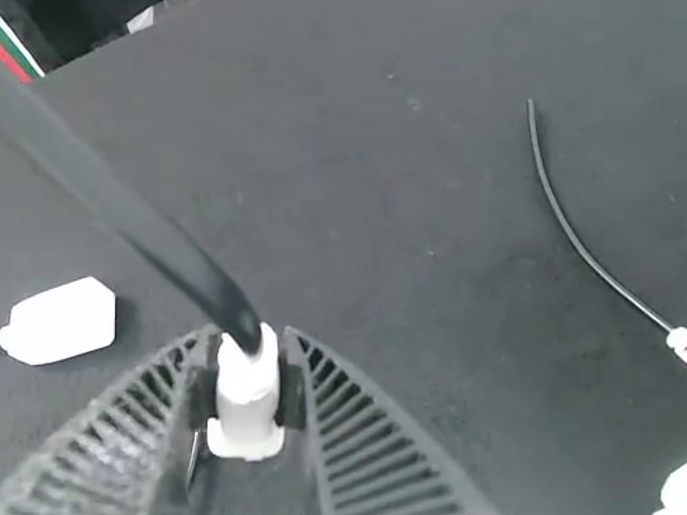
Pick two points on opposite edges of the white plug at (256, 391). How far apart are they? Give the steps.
Real span: about 1.2 cm
Edges: (216, 391), (279, 391)
Span in pixels = 279 - 216 = 63 px
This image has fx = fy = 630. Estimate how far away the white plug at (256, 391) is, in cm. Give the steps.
Distance from the camera = focal length * real span / span in pixels = 630 * 1.2 / 63 = 12.0 cm
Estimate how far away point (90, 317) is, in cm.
29.3
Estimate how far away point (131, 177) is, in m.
0.345
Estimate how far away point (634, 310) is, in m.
0.240
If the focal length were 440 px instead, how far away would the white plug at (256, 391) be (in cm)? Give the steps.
Distance from the camera = focal length * real span / span in pixels = 440 * 1.2 / 63 = 8.4 cm
